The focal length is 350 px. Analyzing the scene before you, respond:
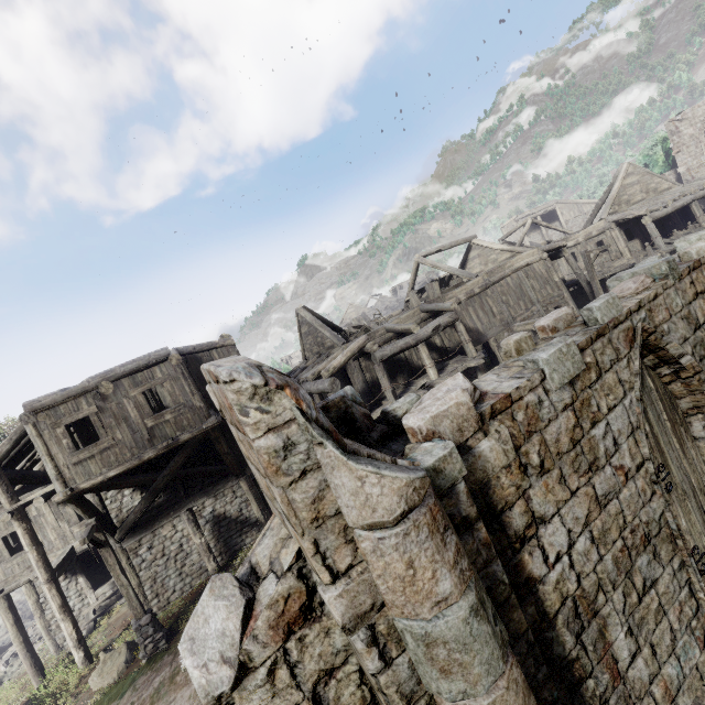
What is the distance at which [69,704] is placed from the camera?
36.9 feet

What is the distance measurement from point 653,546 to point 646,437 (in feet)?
4.23

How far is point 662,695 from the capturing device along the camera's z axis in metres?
4.06

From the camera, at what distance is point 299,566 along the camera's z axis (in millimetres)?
2449

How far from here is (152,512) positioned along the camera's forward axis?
13.7 m

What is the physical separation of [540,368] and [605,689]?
3421mm

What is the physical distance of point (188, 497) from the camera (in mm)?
14211

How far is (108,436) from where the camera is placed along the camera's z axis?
1163 centimetres

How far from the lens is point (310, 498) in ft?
7.27

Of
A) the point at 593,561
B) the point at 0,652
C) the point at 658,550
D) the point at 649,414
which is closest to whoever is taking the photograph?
the point at 593,561

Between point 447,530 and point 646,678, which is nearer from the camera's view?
point 447,530

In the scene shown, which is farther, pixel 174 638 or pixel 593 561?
pixel 174 638

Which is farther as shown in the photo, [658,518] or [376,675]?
[658,518]

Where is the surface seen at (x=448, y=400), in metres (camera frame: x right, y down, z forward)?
(0.87, 0.43, 3.18)

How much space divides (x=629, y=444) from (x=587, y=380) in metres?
1.02

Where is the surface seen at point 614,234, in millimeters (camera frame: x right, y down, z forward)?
(17801, -8057, 23984)

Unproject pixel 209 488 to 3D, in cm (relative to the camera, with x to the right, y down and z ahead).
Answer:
(-586, 558, 1447)

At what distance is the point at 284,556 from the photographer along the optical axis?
252cm

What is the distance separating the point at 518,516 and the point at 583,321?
2.95 metres

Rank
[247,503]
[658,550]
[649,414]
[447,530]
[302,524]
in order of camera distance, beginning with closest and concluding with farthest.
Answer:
1. [302,524]
2. [447,530]
3. [658,550]
4. [649,414]
5. [247,503]

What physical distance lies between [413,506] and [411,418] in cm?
96

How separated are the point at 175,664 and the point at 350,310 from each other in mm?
60602

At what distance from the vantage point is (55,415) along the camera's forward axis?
36.9 feet
